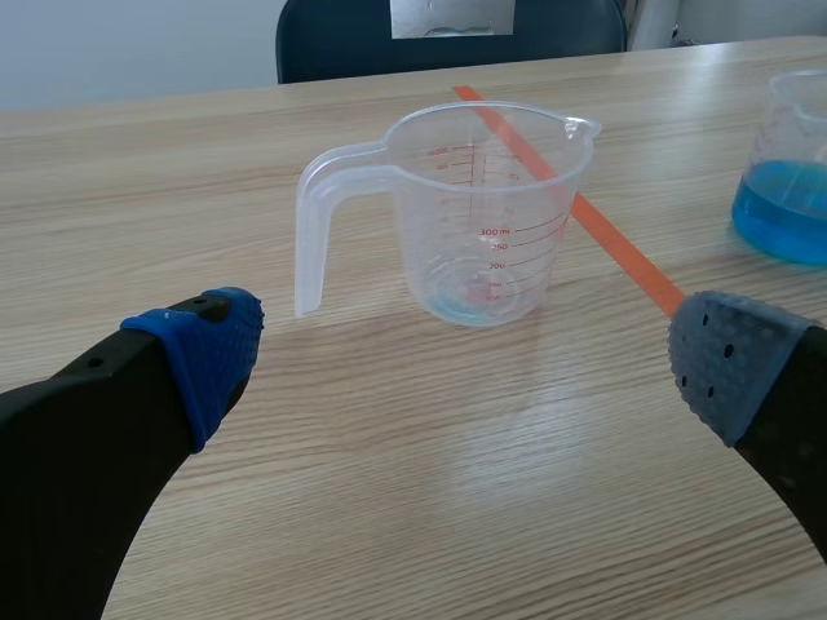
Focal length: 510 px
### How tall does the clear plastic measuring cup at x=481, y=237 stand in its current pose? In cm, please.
8.8

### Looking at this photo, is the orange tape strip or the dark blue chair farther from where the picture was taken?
dark blue chair

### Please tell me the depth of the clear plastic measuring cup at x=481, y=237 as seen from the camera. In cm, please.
21.6

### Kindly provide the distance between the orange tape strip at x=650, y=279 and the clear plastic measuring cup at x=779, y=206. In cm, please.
8.2

